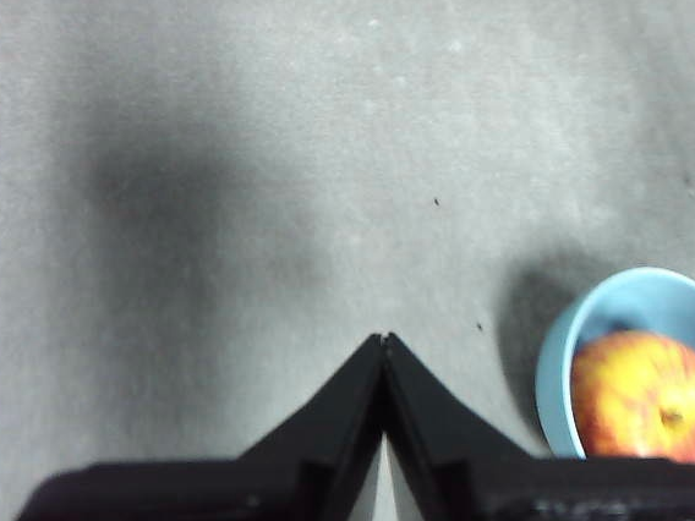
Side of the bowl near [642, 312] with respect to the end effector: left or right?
Right

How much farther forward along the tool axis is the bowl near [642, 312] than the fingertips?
16.2 centimeters

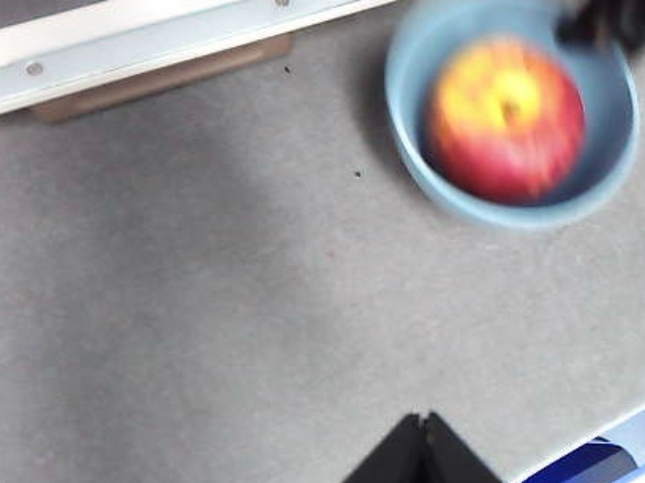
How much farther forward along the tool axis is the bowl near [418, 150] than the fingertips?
27.7 centimeters

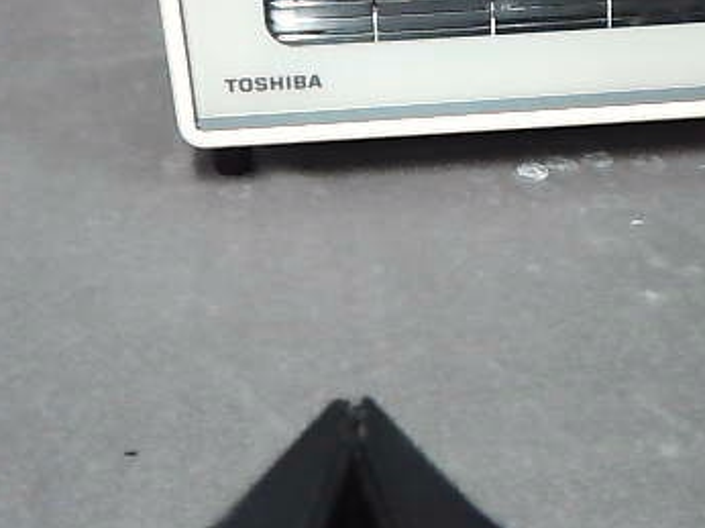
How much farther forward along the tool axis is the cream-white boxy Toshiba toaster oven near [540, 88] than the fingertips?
30.1 centimeters

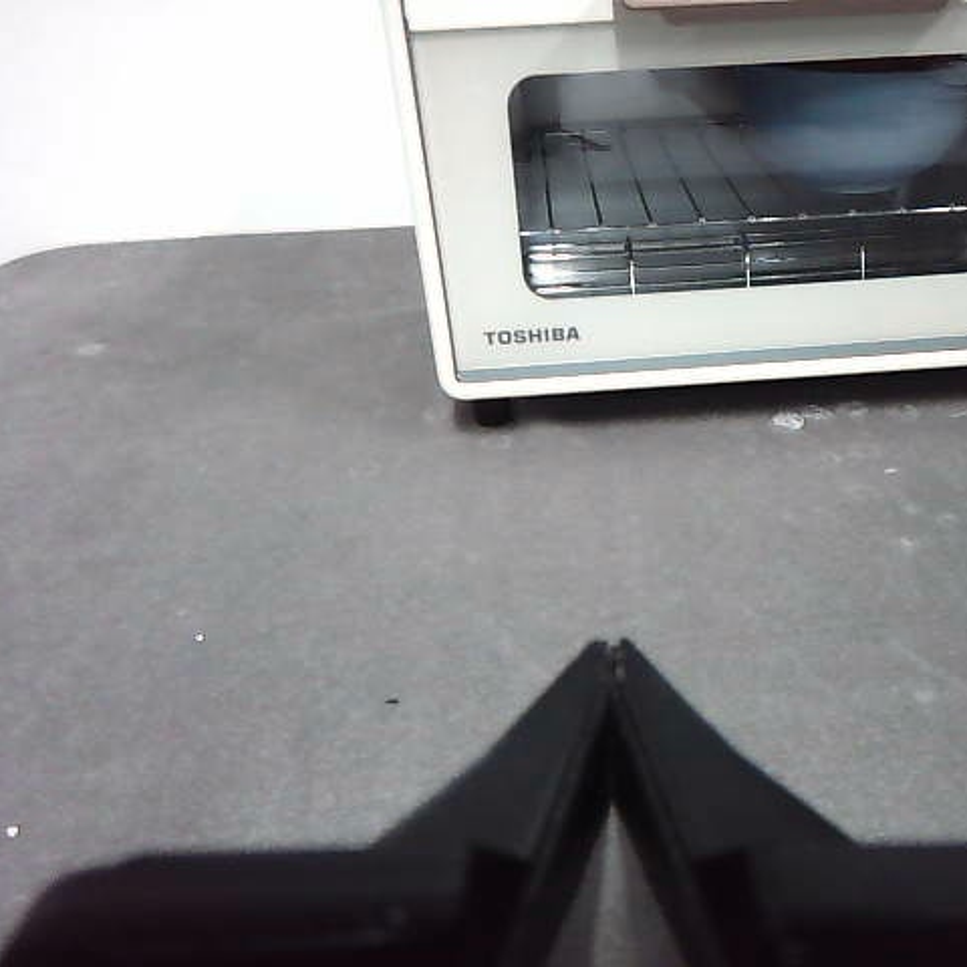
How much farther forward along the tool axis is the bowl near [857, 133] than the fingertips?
28.3 centimeters

